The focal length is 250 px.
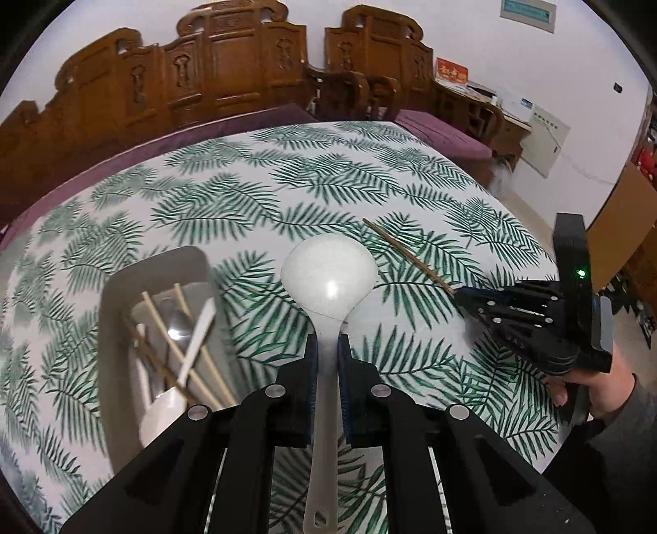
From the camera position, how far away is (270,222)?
1.047ft

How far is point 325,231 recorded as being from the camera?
31.3cm

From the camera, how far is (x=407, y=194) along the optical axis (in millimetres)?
386

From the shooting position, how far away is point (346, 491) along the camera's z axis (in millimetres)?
145

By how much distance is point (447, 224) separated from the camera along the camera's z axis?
349mm

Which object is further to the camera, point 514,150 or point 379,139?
point 514,150

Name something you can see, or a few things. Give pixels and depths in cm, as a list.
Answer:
- white ladle (329, 275): 13.7 cm
- leaf-print counter (255, 193): 35.6 cm
- grey tray (117, 288): 19.1 cm

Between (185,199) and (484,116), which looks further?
(484,116)

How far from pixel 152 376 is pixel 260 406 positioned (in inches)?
7.27

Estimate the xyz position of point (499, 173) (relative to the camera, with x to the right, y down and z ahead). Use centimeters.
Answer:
(115.8, -71.8, 131.5)

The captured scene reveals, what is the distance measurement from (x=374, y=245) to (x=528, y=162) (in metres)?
1.761

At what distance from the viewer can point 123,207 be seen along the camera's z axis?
33.2 cm

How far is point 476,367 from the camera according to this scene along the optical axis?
0.709ft

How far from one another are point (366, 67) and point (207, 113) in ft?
2.797

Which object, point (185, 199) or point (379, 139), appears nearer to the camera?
point (185, 199)

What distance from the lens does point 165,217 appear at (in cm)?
31.6

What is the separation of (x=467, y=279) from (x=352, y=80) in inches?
28.10

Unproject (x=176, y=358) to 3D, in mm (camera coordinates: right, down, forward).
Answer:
(-142, 74, 197)
